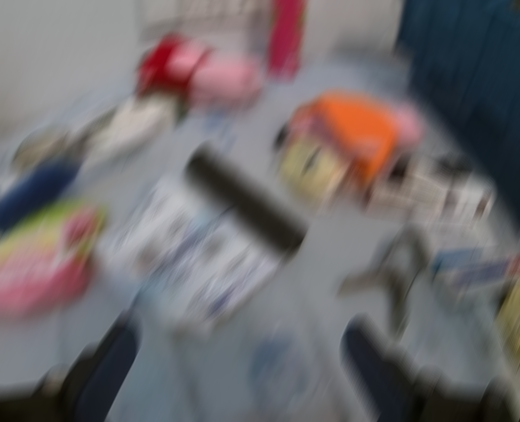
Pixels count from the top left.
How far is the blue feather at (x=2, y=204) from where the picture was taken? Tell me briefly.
Roughly 22.1 centimetres from the viewpoint.
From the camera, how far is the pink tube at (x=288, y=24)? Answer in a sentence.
The depth is 43.2 centimetres.
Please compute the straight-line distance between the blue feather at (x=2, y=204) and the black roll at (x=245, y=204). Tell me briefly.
Close to 27.6 centimetres.
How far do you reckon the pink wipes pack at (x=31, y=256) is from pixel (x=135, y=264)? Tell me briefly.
About 11.3 centimetres apart.
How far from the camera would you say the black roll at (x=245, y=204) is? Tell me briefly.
Somewhere near 26.3 centimetres.
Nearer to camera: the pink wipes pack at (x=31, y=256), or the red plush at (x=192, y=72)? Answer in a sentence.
The pink wipes pack is closer to the camera.
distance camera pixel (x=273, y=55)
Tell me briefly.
Estimated at 49.0 centimetres.
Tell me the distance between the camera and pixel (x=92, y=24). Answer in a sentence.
The camera is 37.2 centimetres from pixel (x=92, y=24).
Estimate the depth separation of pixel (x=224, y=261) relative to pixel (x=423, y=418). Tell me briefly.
18.0 centimetres farther.
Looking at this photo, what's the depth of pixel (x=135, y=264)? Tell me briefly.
Around 22.2 centimetres.
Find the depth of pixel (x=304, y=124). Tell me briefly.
Maybe 31.5 centimetres.
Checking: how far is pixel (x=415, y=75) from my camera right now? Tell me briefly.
Approximately 43.5 centimetres.
